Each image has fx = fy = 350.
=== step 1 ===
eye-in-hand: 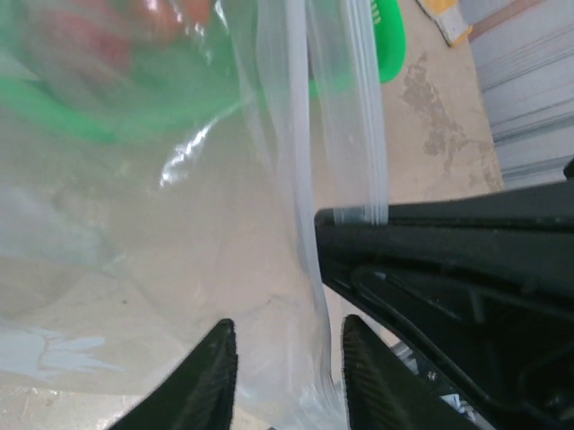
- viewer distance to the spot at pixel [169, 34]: 337 millimetres
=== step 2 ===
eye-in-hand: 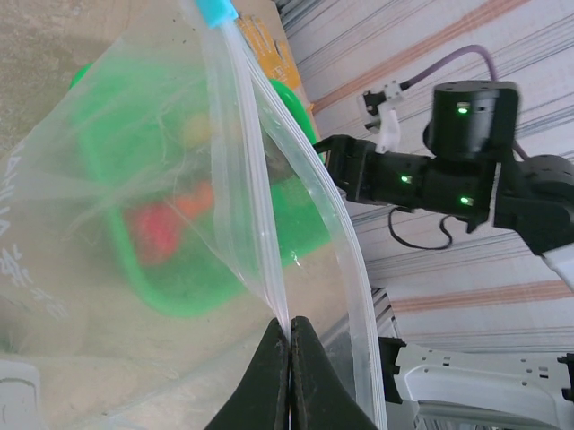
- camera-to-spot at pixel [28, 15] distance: 387 millimetres
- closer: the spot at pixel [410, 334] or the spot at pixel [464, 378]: the spot at pixel [464, 378]
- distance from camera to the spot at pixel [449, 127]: 306 millimetres
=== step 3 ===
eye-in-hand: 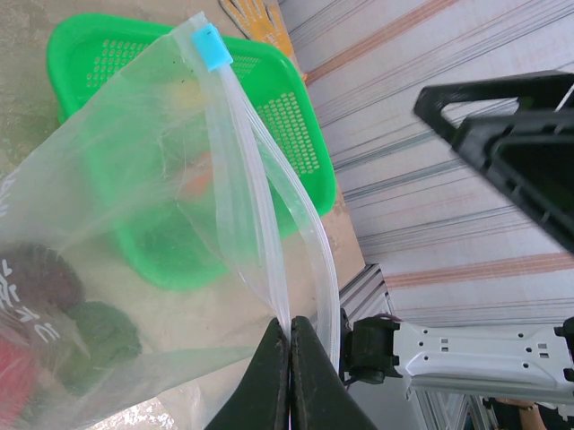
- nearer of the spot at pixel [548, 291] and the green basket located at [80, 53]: the green basket located at [80, 53]
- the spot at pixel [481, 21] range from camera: 621 millimetres
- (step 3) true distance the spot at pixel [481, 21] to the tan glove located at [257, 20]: 410 millimetres
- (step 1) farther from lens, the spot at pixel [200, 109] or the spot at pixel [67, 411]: the spot at pixel [200, 109]
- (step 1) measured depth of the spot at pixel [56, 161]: 275 millimetres
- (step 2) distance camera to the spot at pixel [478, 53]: 650 millimetres
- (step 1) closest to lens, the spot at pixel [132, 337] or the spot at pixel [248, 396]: the spot at pixel [132, 337]
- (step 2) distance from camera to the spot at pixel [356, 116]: 811 millimetres
